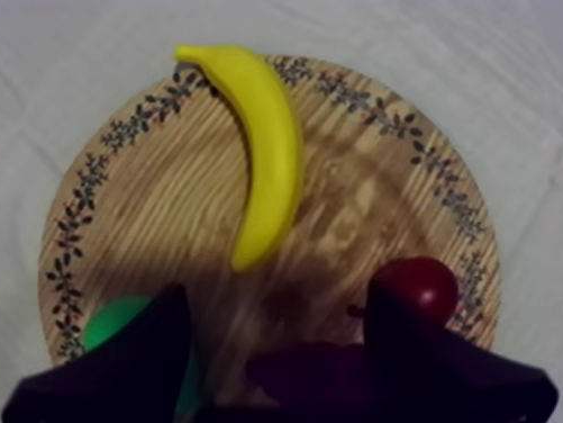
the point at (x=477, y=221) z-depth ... 28cm
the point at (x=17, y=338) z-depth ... 28cm
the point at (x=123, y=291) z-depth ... 28cm
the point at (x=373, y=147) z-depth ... 29cm
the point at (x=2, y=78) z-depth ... 31cm
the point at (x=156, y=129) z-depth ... 30cm
